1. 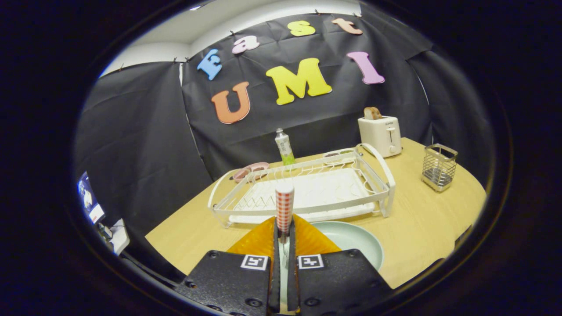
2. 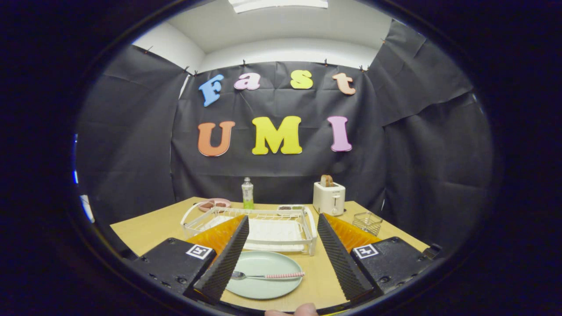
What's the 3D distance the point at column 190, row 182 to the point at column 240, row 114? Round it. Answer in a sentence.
distance from the point at column 190, row 182 to the point at column 240, row 114 is roughly 71 cm
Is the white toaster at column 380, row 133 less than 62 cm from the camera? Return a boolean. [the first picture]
True
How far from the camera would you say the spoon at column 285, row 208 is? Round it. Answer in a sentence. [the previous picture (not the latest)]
From the look of it, the spoon at column 285, row 208 is 10 cm from the camera.
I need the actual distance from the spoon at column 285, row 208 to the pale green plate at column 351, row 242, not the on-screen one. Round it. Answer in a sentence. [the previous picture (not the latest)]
Taking depth into account, the spoon at column 285, row 208 and the pale green plate at column 351, row 242 are 18 cm apart.
